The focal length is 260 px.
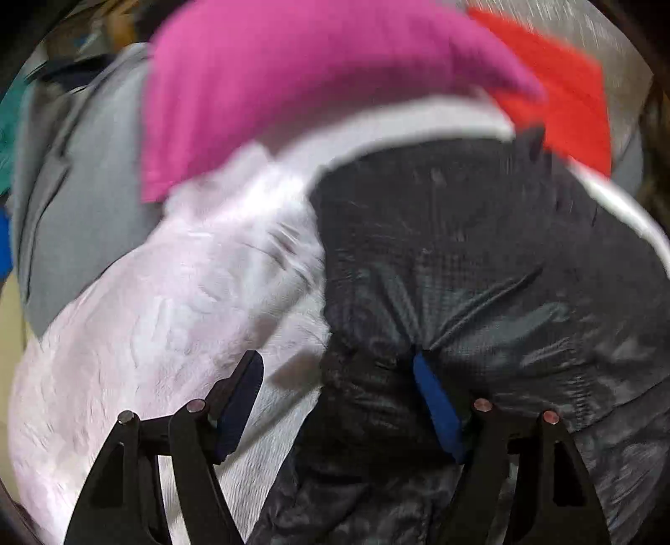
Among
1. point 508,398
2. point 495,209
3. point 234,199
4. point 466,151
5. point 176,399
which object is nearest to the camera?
point 508,398

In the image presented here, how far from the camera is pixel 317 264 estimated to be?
167 millimetres

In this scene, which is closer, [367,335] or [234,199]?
[367,335]

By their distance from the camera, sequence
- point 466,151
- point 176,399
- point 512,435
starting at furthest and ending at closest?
point 466,151 > point 176,399 > point 512,435

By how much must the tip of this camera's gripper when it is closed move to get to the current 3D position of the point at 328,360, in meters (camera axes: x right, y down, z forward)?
(-0.003, 0.002, -0.005)

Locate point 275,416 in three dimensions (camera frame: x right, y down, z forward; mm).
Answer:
(-30, 65, 113)

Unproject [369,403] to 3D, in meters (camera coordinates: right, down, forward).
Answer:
(0.016, 0.055, 0.110)

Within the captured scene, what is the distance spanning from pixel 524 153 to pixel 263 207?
0.835 feet

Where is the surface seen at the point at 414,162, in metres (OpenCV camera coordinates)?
(0.060, -0.094, 0.172)

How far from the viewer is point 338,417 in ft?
0.363

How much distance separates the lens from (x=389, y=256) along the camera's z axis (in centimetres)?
13.9

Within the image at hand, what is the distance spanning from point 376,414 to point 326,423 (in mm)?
24

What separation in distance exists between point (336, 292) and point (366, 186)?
0.253 ft

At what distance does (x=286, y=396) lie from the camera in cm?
11.9

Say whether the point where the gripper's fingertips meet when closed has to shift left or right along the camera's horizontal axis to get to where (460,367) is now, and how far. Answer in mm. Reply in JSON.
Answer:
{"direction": "right", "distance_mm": 61}

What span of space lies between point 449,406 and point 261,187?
0.220 meters

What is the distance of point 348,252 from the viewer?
146 millimetres

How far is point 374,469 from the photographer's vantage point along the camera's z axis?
9.2cm

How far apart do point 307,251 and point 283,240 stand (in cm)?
2.2

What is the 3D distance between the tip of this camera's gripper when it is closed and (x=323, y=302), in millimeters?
31

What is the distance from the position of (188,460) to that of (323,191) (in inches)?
6.75

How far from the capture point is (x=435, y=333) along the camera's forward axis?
0.118 m

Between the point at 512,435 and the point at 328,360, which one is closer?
the point at 512,435

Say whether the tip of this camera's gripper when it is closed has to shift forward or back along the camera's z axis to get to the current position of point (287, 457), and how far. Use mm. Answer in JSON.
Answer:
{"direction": "back", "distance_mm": 29}

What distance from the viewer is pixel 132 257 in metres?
0.184

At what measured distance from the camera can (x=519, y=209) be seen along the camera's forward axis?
5.76 inches

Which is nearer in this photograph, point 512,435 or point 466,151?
point 512,435
